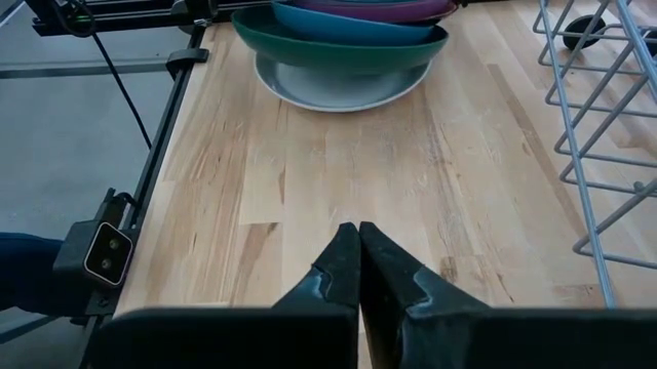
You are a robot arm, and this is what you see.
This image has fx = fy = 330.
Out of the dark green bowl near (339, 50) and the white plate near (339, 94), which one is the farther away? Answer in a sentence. In terms of distance to the camera, between the dark green bowl near (339, 50) and the white plate near (339, 94) the larger belongs to the white plate.
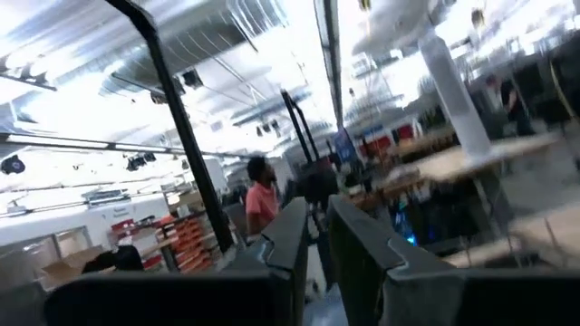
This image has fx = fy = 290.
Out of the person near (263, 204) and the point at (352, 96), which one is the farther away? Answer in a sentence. In terms of distance to the camera, between the person near (263, 204) and the point at (352, 96) the larger belongs to the point at (352, 96).
